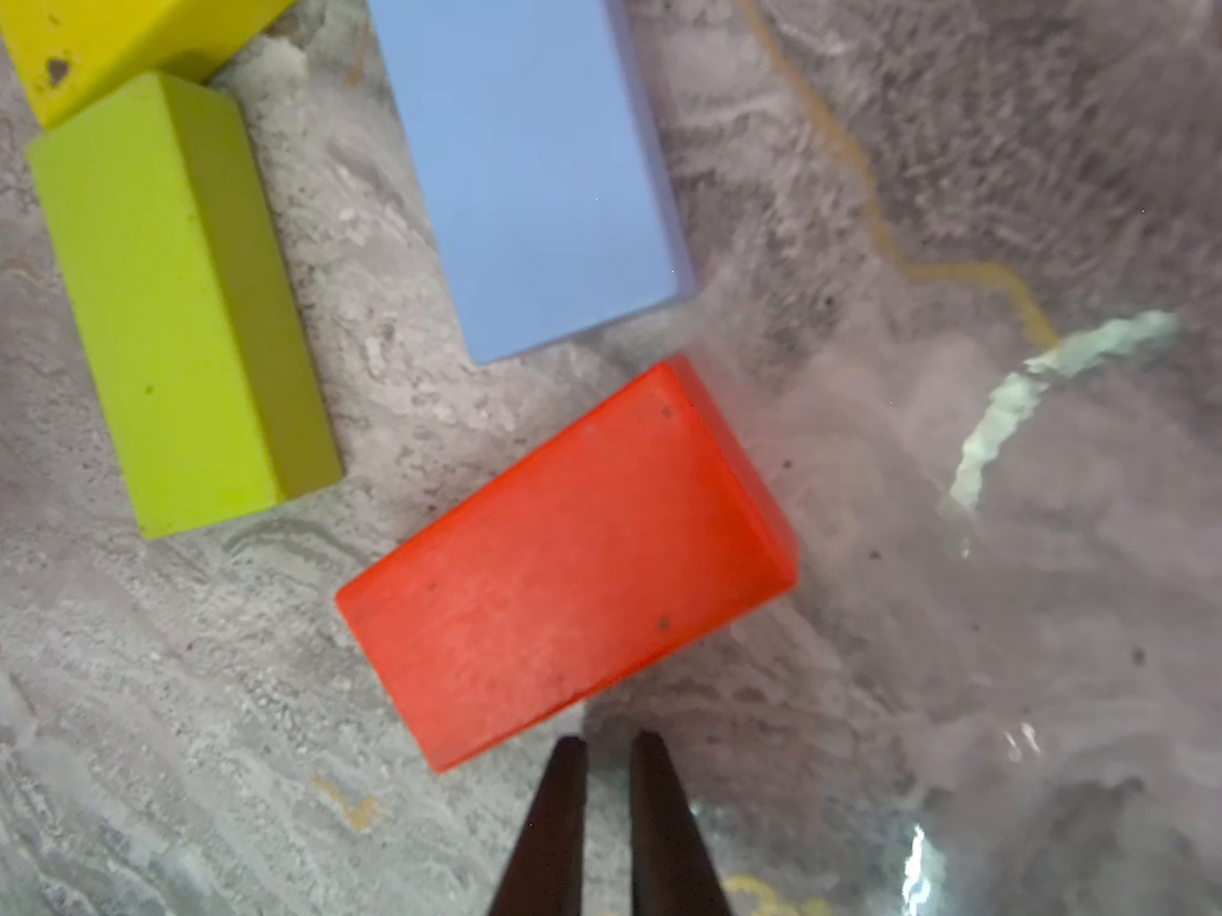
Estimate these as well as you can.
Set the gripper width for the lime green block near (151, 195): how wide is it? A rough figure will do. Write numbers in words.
three centimetres

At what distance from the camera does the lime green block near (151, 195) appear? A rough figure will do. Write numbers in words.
nine centimetres

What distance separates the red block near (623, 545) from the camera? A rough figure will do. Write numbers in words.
eight centimetres

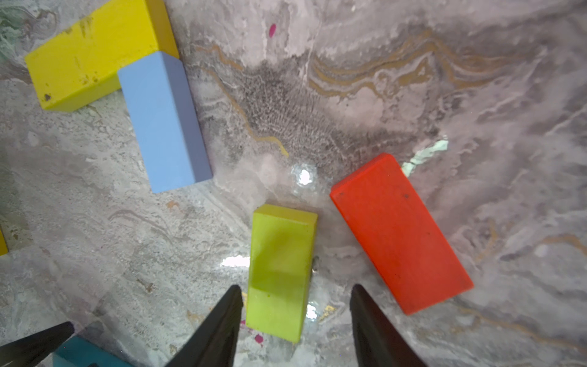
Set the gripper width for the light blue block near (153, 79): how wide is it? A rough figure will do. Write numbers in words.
three centimetres

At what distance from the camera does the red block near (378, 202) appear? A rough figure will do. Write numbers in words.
eight centimetres

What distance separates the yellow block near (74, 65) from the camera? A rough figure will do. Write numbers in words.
eleven centimetres

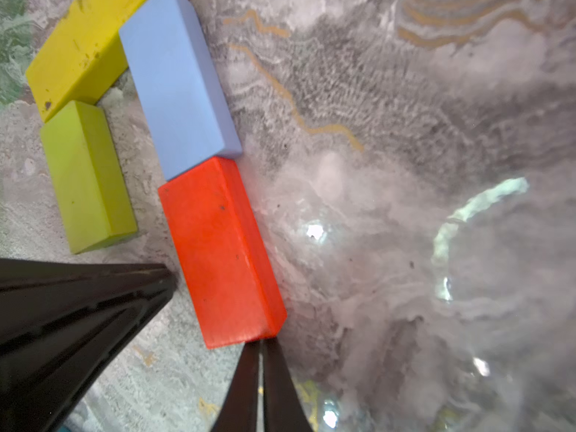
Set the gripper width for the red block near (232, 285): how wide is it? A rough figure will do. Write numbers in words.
three centimetres

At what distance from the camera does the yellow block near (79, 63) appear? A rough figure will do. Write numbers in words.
eleven centimetres

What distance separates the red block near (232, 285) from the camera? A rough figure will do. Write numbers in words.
nine centimetres

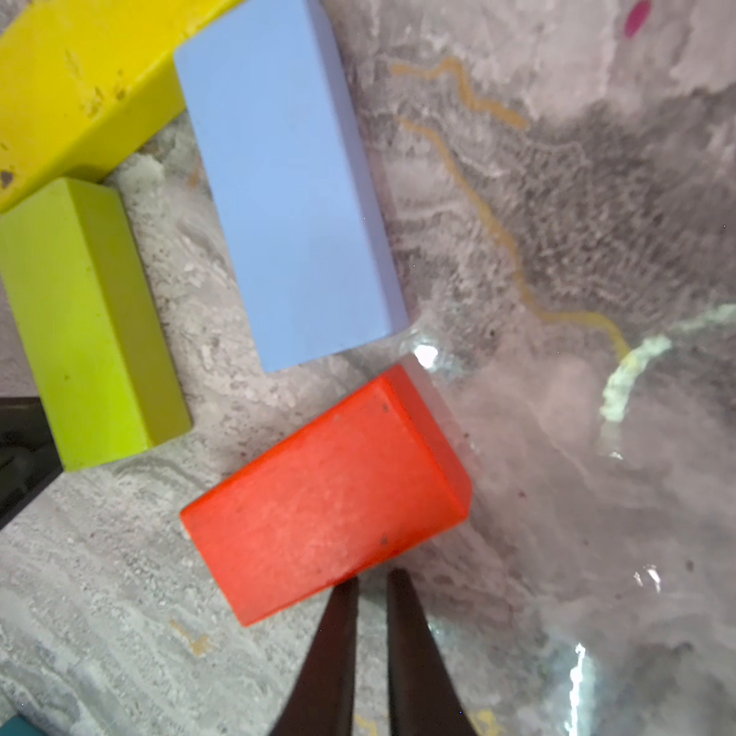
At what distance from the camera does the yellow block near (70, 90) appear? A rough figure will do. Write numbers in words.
nine centimetres

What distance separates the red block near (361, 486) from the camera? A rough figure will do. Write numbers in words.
eight centimetres

